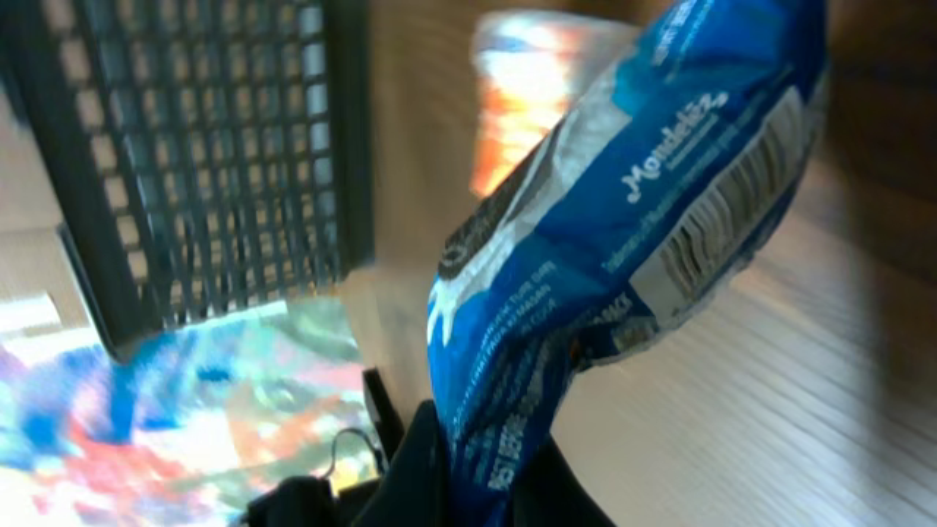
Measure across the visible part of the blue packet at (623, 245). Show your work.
Actual size ≈ 3.4 cm
Edge pixels: (529, 156), (693, 312)
Apparent size = sqrt((693 - 529)^2 + (312 - 156)^2) = 226 px
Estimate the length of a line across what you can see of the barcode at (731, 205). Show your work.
Actual size ≈ 3.2 cm
Edge pixels: (649, 305), (803, 119)
Apparent size = sqrt((803 - 649)^2 + (305 - 119)^2) = 241 px
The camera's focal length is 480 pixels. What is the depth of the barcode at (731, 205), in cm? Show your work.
Distance from the camera = focal length * actual size / apparent size = 480 * 3.2 / 241 = 6.4 cm
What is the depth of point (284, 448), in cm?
108.7
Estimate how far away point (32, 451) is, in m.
0.86
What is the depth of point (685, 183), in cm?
6.1
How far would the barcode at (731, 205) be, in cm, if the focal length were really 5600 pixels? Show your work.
Distance from the camera = focal length * actual size / apparent size = 5600 * 3.2 / 241 = 74.4 cm
